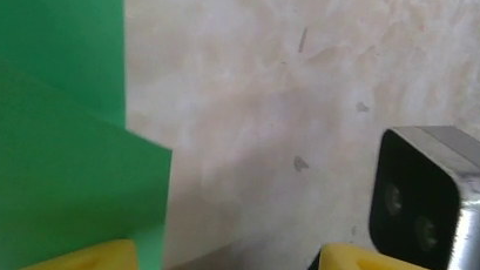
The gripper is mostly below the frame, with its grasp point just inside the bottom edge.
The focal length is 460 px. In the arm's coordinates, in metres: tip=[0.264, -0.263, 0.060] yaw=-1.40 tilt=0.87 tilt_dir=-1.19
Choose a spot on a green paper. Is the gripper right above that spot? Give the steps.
Green paper: at (31, 180)
Spot straight below the gripper: (96, 189)
Gap right in the image ≈ -0.029 m
Gap up in the image ≈ 0.022 m
Image right, in the arm's axes = (cos(yaw), sin(yaw)) = (cos(-1.40), sin(-1.40)) = (0.170, -0.985)
Image up, in the arm's axes = (-sin(yaw), cos(yaw)) = (0.985, 0.170)
Move = gap right * image right + gap up * image up = -0.029 * (0.170, -0.985) + 0.022 * (0.985, 0.170) = (0.017, 0.032) m
New position = tip + move = (0.264, -0.263) + (0.017, 0.032) = (0.281, -0.231) m
Distance to move = sqrt(0.017^2 + 0.032^2) = 0.036 m
Lined up (within 0.02 m)? 0.036 >= 0.02, so no
